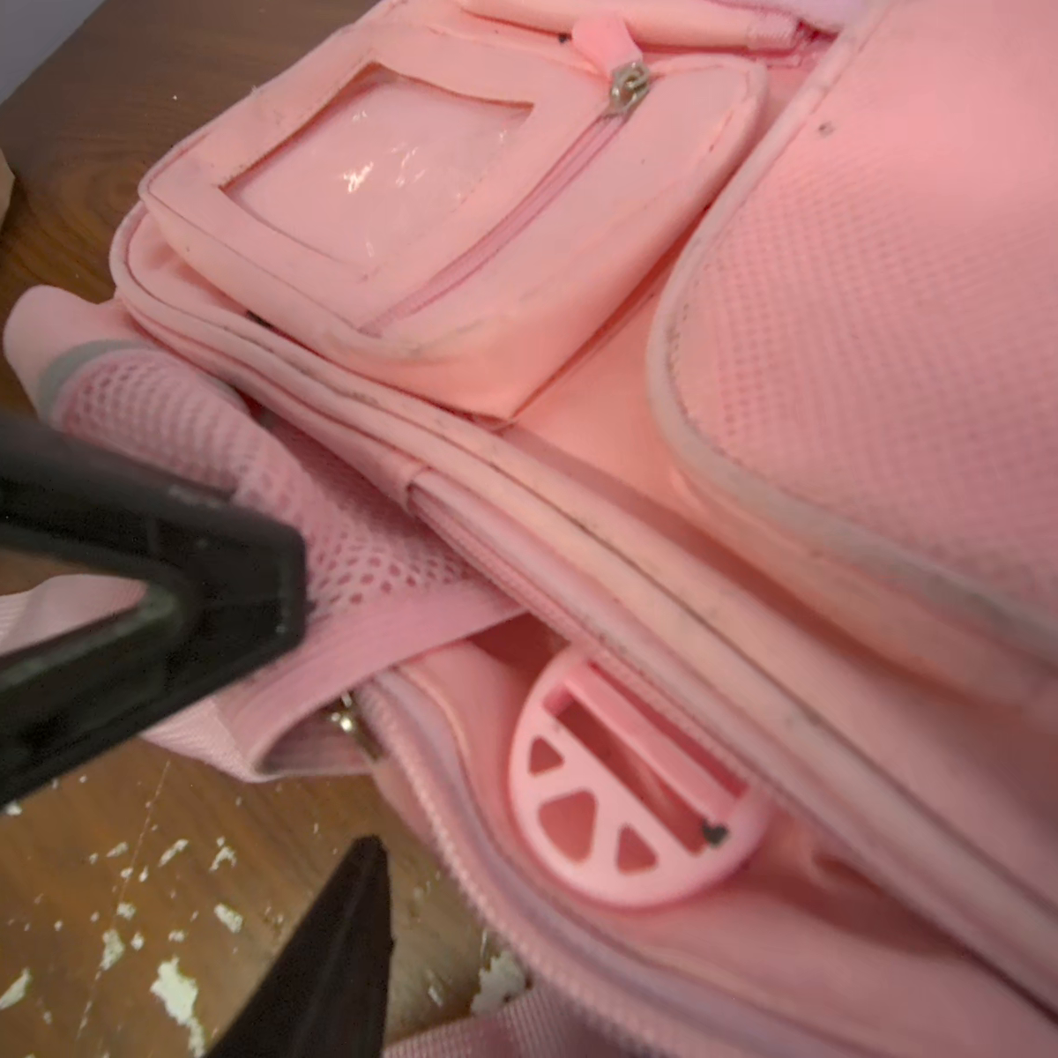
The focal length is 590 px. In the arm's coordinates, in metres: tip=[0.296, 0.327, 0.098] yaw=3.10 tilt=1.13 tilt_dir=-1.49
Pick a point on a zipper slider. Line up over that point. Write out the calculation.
Zipper slider: pixel (600, 38)
Spot straight below the gripper: (455, 867)
Gap right in the image ~ 0.051 m
Gap up in the image ~ 0.192 m
Image right, in the arm's axes = (cos(yaw), sin(yaw)) = (cos(3.10), sin(3.10)) = (-0.999, 0.042)
Image up, in the arm's axes = (-sin(yaw), cos(yaw)) = (-0.042, -0.999)
Move = gap right * image right + gap up * image up = 0.051 * (-0.999, 0.042) + 0.192 * (-0.042, -0.999) = (-0.059, -0.190) m
New position = tip + move = (0.296, 0.327) + (-0.059, -0.190) = (0.237, 0.137) m
Length of the move = sqrt((-0.059)**2 + (-0.190)**2) = 0.199 m
Lined up to begin with (within 0.02 m)? 0.199 >= 0.02, so no
